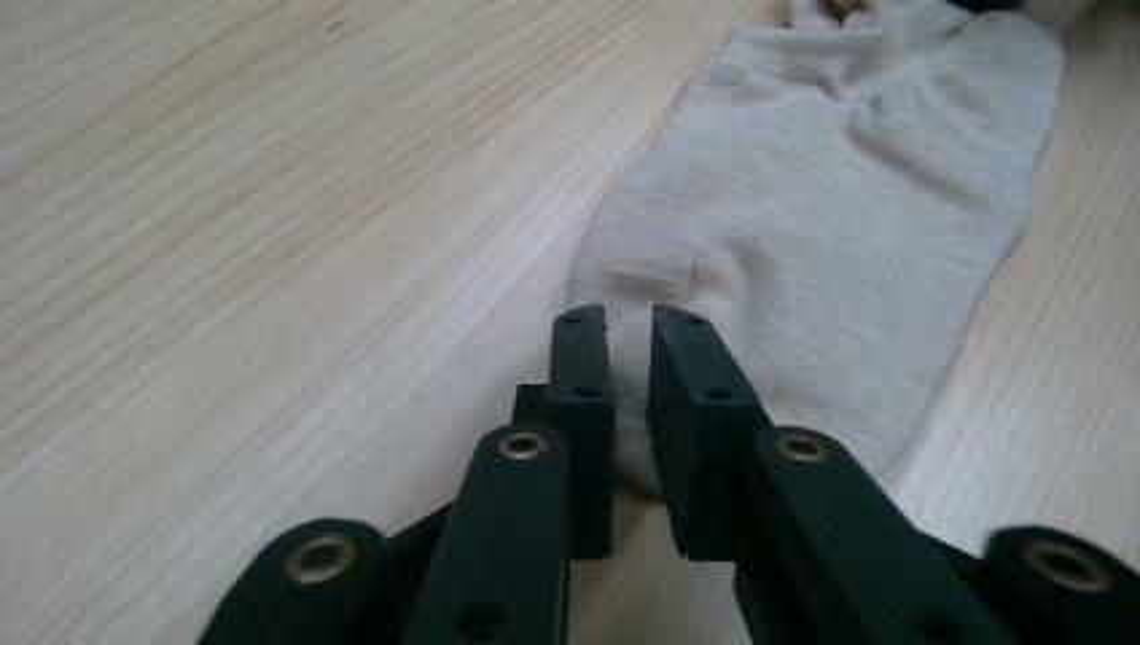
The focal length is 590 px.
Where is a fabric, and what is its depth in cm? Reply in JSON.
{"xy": [813, 216], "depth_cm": 11.9}
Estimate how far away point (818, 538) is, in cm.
5.5
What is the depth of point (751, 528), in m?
0.070
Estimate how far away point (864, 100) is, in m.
0.143
